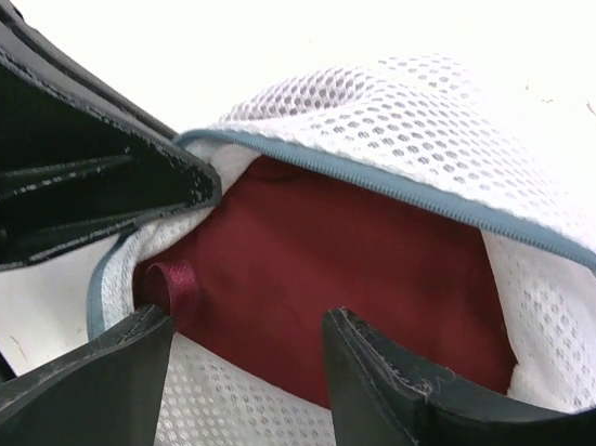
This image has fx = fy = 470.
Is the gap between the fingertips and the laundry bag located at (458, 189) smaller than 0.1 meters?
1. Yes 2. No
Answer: 1.
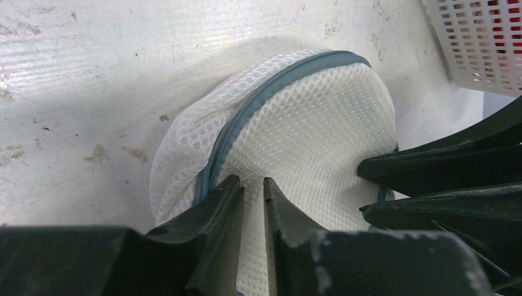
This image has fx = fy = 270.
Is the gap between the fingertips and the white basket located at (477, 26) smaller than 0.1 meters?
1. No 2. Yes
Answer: 1.
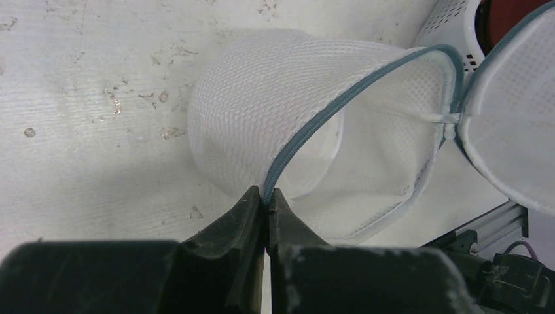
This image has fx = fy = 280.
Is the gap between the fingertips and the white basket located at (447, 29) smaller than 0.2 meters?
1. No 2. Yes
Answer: 1.
